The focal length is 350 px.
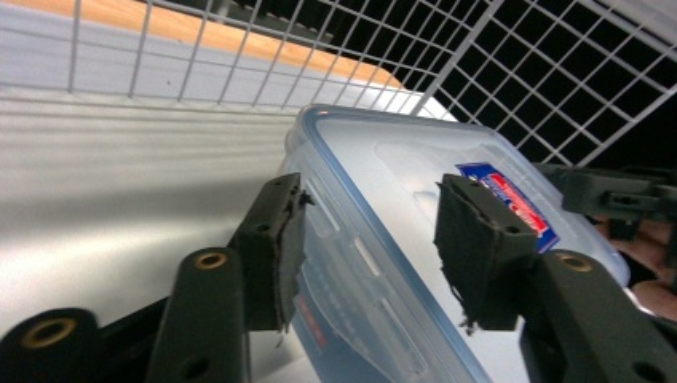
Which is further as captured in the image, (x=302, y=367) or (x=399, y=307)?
(x=302, y=367)

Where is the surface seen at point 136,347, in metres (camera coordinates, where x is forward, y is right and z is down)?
(0.061, -0.036, 0.028)

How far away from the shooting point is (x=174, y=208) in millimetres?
152

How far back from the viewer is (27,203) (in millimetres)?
122

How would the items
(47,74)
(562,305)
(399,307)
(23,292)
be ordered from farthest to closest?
(47,74) → (23,292) → (399,307) → (562,305)

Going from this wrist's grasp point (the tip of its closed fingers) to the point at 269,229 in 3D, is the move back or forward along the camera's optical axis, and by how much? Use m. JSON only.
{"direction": "back", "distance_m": 0.040}

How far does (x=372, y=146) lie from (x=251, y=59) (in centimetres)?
22.3

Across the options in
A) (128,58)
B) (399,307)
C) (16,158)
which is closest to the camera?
(399,307)

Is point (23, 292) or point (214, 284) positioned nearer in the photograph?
point (214, 284)

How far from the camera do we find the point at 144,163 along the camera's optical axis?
0.525 ft

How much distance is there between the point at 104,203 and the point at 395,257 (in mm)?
119

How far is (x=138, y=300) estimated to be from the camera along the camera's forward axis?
0.12 m

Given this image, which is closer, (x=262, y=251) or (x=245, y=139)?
(x=262, y=251)

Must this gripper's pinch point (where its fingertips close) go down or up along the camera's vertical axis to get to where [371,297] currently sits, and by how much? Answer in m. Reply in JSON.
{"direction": "down", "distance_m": 0.019}

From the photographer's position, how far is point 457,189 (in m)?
0.09

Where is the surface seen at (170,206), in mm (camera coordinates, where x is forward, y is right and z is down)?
(151, -74, 6)

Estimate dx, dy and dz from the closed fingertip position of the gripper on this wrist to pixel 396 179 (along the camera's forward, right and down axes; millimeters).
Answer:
(11, 11, -12)

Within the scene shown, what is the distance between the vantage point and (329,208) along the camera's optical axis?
9.6 cm

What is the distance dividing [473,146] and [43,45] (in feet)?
0.80

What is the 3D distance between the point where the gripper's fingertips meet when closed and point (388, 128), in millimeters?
64

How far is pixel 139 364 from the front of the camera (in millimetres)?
59

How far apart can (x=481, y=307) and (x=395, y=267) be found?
0.02 m

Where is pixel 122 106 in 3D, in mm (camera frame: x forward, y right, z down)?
(178, -112, -44)

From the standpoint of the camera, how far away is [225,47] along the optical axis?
0.994 ft

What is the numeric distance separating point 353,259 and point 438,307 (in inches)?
0.94

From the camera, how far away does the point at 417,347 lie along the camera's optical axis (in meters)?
0.08

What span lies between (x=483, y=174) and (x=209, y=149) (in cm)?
14.7
